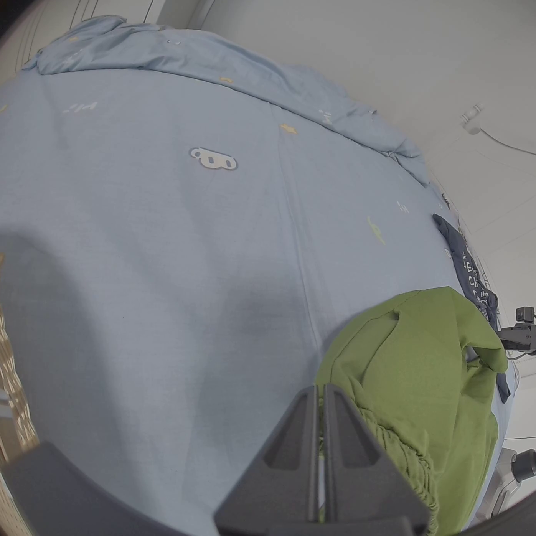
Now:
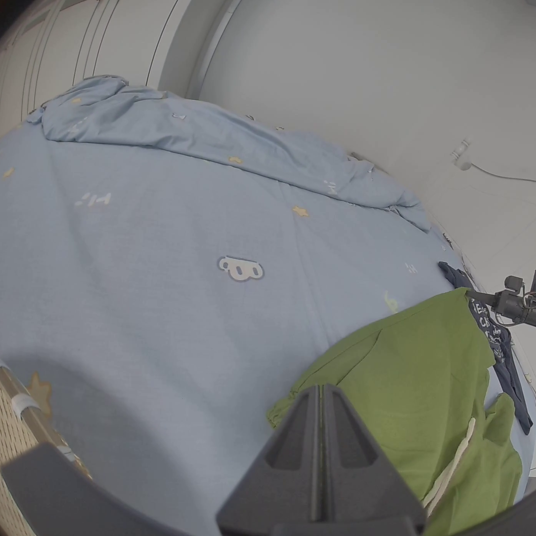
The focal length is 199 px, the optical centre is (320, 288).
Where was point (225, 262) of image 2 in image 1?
[198, 152]
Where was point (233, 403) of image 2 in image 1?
[174, 272]
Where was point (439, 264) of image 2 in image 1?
[433, 216]
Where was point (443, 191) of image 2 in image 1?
[447, 152]
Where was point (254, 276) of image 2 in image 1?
[226, 167]
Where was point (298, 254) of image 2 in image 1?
[279, 159]
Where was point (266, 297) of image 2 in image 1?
[235, 185]
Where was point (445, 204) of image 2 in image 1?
[447, 165]
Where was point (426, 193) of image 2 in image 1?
[429, 152]
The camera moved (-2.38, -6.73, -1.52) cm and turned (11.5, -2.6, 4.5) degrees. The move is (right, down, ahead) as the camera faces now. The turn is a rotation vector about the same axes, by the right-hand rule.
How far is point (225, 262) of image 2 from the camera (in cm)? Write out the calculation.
Same point in image 1: (198, 152)
Lens distortion: too large to triangulate
Estimated depth ≈ 20.7 cm
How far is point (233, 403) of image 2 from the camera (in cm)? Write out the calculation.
Same point in image 1: (174, 272)
Lens distortion: too large to triangulate
Estimated depth ≈ 13.2 cm
